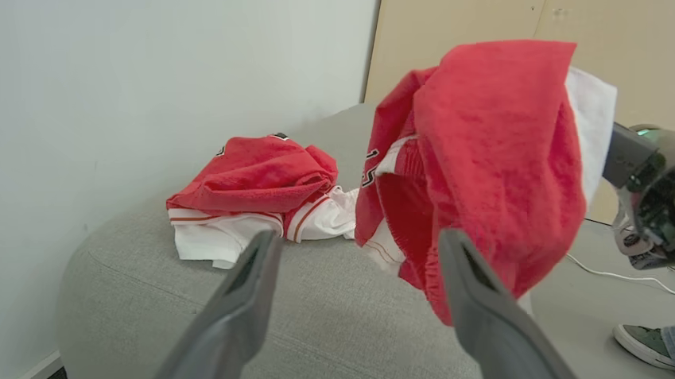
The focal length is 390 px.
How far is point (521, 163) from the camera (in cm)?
15.6
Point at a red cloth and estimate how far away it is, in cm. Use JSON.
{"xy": [474, 136], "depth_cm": 16.4}
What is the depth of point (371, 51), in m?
1.60
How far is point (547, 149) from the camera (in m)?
0.16
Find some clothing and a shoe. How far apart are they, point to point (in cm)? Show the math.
Clothing: at (262, 190), depth ≈ 40.0 cm
Shoe: at (640, 341), depth ≈ 85.6 cm
Offset in the image plane ≈ 81.7 cm
Depth offset = 85.6 - 40.0 = 45.6 cm
Distance = √(offset in the image plane² + depth offset²) = √(81.7² + 45.6²) = 93.6 cm
